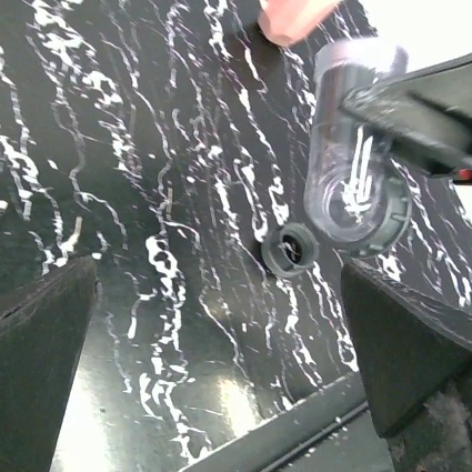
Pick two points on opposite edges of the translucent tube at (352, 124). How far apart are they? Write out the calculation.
Real size ≈ 12.2 cm
Endpoints: (336, 243), (364, 39)
Apparent size = √((364 − 336)² + (243 − 39)²) = 206 px
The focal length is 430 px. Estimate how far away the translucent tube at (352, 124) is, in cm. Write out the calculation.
Depth = focal length × real size / apparent size = 430 × 12.2 / 206 = 25.5 cm
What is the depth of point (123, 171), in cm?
43.5
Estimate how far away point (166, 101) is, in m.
0.494
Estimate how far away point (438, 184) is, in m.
0.719
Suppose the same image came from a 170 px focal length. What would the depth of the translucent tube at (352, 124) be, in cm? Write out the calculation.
Depth = focal length × real size / apparent size = 170 × 12.2 / 206 = 10.1 cm
